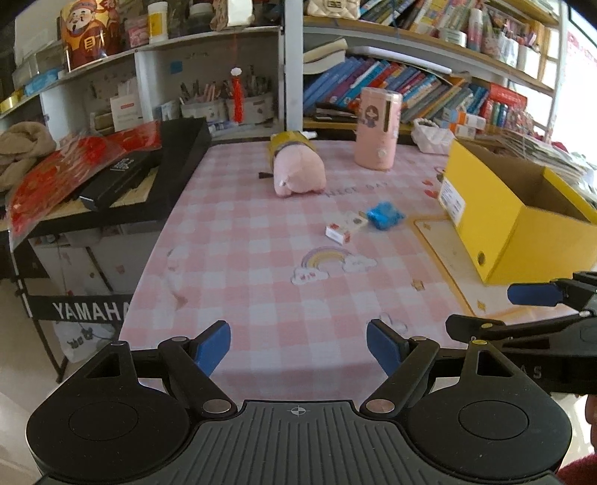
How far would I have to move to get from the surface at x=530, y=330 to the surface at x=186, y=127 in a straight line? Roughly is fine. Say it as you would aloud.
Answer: Seventy-two centimetres
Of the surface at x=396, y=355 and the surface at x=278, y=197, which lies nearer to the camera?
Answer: The surface at x=396, y=355
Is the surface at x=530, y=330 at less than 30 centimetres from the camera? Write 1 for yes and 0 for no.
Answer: 1
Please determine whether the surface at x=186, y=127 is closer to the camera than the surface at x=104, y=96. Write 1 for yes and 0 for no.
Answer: 1
